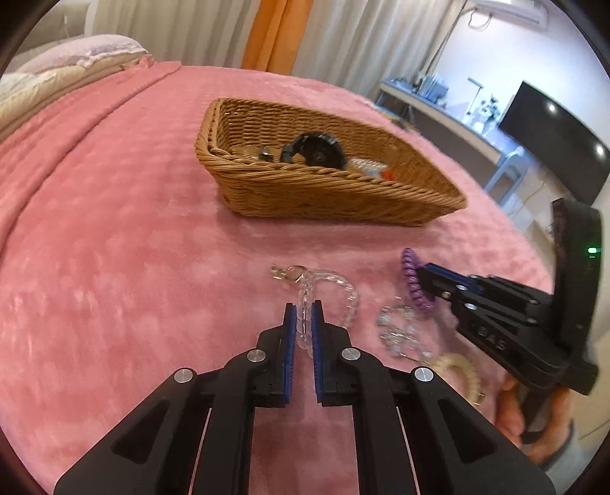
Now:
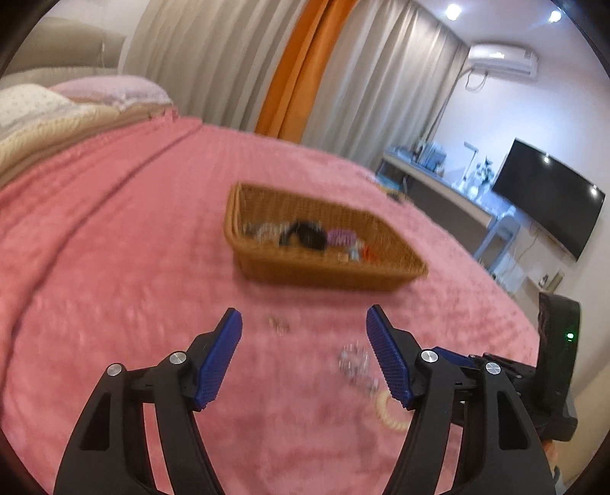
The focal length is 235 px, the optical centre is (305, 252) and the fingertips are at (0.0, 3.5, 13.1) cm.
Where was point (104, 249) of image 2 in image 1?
[55, 214]
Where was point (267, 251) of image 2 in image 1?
[261, 167]
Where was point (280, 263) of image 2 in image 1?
[282, 184]
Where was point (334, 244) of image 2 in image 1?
[350, 165]
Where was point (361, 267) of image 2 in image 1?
[393, 191]
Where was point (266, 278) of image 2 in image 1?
[263, 213]
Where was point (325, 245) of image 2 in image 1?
[342, 163]
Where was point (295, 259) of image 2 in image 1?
[303, 176]
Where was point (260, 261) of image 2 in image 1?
[253, 182]
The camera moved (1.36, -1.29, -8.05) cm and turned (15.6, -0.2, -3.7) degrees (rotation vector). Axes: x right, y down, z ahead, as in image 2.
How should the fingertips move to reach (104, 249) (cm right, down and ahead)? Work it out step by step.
Same point in image 1: (55, 214)
Lens distortion: too large to triangulate
Estimated depth ≈ 20.7 cm
Right of the camera ≈ -24.2 cm
Down from the camera ≈ -0.3 cm
Offset = (right, down, depth) - fingertips = (-24.2, -0.3, 20.7) - (0.0, 3.5, 13.1) = (-24.2, -3.8, 7.6) cm
If I closed now, would that point be between the fingertips? no
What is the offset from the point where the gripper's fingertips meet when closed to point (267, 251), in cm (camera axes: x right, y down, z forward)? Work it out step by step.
Same point in image 1: (261, 167)
Lens distortion: too large to triangulate
Estimated depth ≈ 22.3 cm
Right of the camera = (x - centre x) * depth / focal length = (267 - 305) * 22.3 / 235 = -3.6 cm
Down from the camera = (y - centre y) * depth / focal length = (251 - 252) * 22.3 / 235 = -0.1 cm
Offset = (right, down, depth) - fingertips = (-3.6, -0.1, 22.3) - (0.0, 3.5, 13.1) = (-3.6, -3.6, 9.2) cm
If I closed now, would that point be between the fingertips? no
